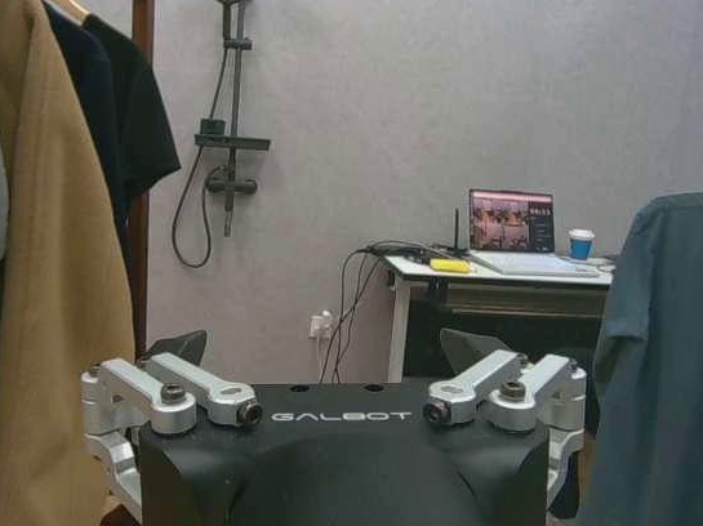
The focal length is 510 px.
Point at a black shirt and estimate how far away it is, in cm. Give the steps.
Pixel: (146, 138)
Edge pixels: (116, 29), (153, 183)
Apparent span = sqrt((153 - 116)^2 + (183 - 29)^2) = 158 px
Actual span: about 23.3 cm
Depth = focal length * actual span / apparent span = 510 * 23.3 / 158 = 75.2 cm
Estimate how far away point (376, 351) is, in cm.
207.9
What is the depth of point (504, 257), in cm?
178.8
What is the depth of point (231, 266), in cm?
200.8
